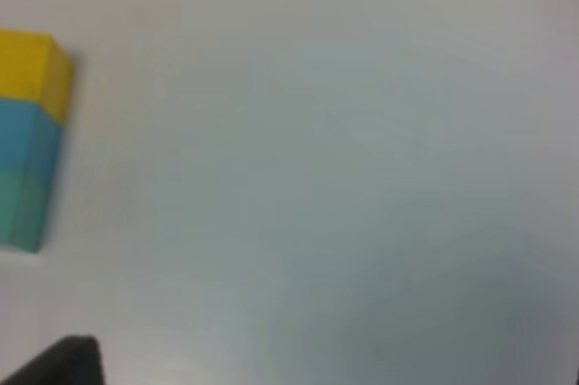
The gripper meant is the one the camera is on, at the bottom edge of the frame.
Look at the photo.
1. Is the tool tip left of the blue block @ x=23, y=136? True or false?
False.
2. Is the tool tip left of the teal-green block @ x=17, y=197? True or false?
False.
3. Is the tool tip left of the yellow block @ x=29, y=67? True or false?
False.
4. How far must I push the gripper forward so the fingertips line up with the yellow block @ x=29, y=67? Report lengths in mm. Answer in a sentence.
In the gripper's forward direction, the gap from the tips to the yellow block @ x=29, y=67 measures 258 millimeters.
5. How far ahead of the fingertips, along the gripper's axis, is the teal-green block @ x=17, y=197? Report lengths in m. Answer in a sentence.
For the fingertips to be even with the teal-green block @ x=17, y=197, the arm must advance 0.216 meters.
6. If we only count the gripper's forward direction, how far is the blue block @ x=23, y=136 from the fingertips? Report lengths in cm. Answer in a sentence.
The blue block @ x=23, y=136 lies ahead of the gripper tips, along the gripper axis, by 23.5 centimeters.
